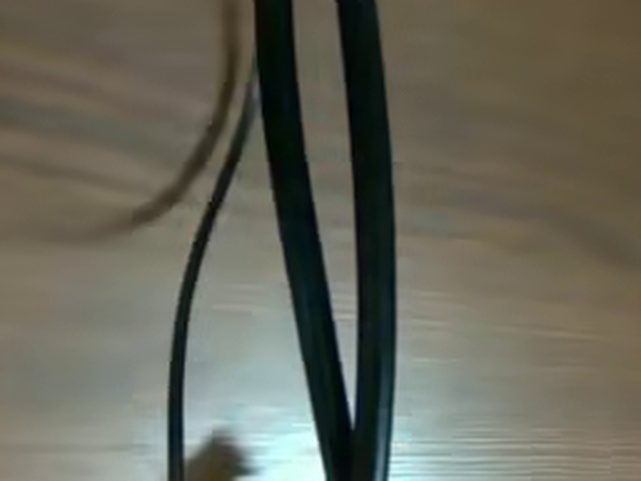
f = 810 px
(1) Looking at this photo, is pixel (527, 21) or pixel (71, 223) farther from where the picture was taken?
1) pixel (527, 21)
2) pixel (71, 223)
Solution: 1
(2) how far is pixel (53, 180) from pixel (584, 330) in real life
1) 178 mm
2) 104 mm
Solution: 1
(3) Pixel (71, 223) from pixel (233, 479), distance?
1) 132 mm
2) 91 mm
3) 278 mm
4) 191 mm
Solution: 2
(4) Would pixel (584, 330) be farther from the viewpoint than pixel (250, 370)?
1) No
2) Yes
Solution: 2
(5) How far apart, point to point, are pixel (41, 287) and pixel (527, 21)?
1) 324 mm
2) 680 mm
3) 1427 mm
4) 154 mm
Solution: 4
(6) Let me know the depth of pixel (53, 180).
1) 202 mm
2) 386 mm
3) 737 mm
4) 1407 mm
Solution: 1
